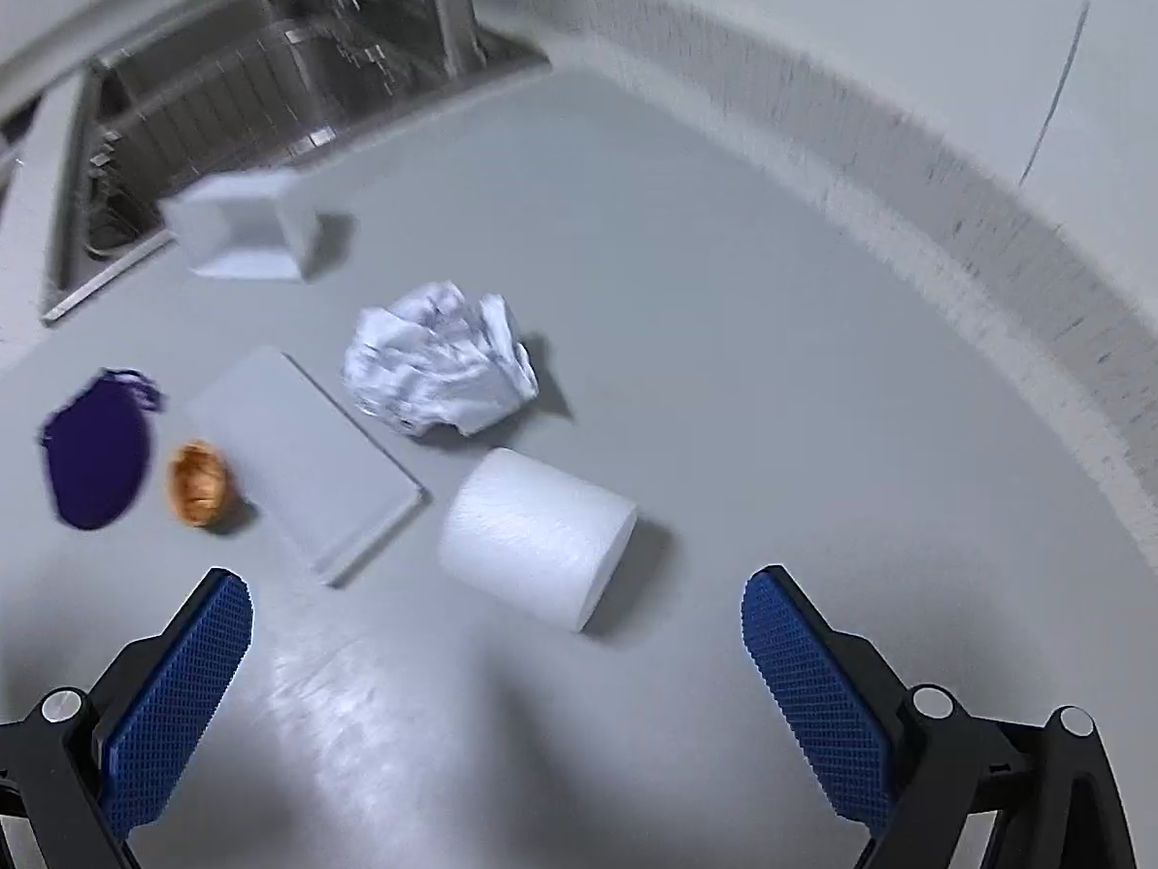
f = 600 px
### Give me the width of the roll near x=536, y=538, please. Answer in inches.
About 1.9 in across.

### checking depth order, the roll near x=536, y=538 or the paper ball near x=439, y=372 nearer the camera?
I'd say the roll.

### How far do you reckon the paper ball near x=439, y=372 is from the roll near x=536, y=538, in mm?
I get 67 mm.

